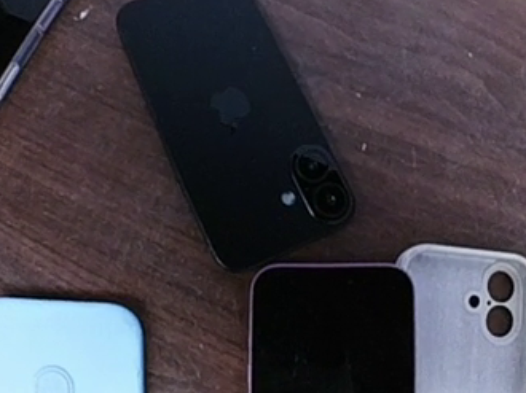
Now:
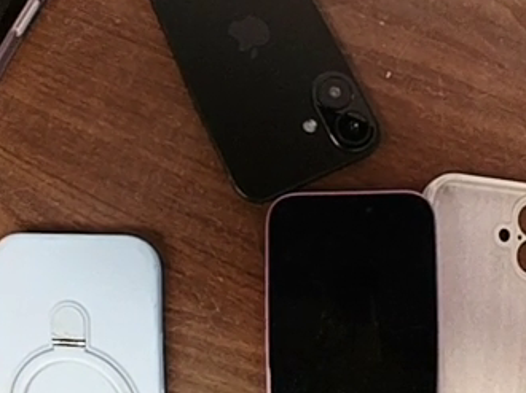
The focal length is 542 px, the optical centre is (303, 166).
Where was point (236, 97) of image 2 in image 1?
[217, 169]
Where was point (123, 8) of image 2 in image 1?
[106, 74]
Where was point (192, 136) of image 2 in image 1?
[173, 205]
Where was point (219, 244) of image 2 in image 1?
[199, 312]
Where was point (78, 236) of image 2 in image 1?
[62, 303]
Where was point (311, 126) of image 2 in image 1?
[289, 198]
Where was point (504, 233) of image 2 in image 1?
[474, 299]
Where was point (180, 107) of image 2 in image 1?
[162, 177]
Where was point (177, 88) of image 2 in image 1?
[159, 157]
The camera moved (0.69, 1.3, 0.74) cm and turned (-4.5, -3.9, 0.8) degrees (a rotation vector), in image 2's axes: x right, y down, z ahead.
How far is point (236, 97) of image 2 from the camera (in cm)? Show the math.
Same point in image 1: (217, 169)
Lens distortion: small
With the camera's turn undone = (217, 169) rotated by (4.5, 3.9, -0.8) degrees = (254, 127)
Parallax in y = 127 - 97 = 30 px
Pixels from centre = 127 - 166 = -39 px
Depth = (focal length * move down - pixels from centre * move ahead) / parallax = (542 * 1.3 - (-39) * 0.74) / 30 = (704.6 - (-28.86)) / 30 = 733.46 / 30 = 24.4 cm
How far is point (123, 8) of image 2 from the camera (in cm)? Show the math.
Same point in image 1: (106, 74)
Lens distortion: too large to triangulate
Depth by eye ≈ 24.4 cm
